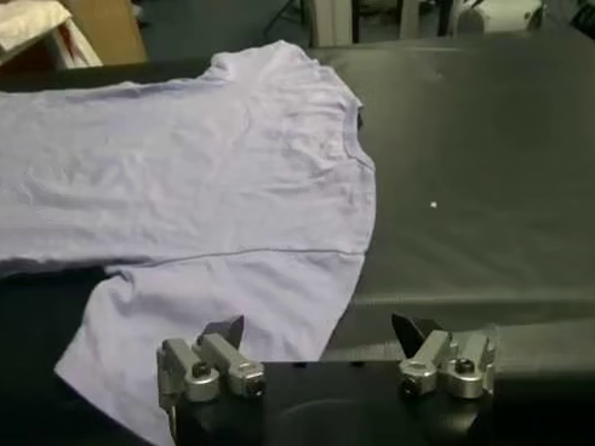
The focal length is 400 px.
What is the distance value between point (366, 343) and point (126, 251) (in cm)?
20.2

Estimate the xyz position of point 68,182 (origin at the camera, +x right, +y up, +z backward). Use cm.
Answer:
(-23.5, 4.2, -40.8)

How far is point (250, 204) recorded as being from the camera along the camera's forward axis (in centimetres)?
37.0

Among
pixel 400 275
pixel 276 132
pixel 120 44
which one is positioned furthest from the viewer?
pixel 120 44

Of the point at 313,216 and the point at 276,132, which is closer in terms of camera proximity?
the point at 313,216

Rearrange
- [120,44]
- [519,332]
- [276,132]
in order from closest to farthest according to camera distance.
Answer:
[519,332] < [276,132] < [120,44]

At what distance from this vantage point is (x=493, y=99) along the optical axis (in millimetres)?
515

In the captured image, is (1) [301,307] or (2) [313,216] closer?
(1) [301,307]

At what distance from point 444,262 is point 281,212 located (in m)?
0.143

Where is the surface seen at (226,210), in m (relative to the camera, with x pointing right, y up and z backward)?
(-0.065, 0.012, -0.365)

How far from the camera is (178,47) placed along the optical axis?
323.0 centimetres

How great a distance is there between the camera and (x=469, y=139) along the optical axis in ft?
1.455

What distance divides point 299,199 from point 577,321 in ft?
0.764

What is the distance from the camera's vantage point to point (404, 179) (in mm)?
392

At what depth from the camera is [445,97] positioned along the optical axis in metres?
0.524

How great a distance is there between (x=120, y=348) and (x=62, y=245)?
0.130m

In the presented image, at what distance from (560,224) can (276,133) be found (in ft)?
0.989

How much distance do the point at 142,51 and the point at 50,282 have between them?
276.1 centimetres

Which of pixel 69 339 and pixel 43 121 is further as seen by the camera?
pixel 43 121

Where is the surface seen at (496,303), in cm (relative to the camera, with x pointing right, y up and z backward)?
(14.0, -5.7, -27.7)

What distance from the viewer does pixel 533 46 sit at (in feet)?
2.108

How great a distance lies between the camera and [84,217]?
1.187 ft

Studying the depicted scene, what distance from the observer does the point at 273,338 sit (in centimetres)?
25.8
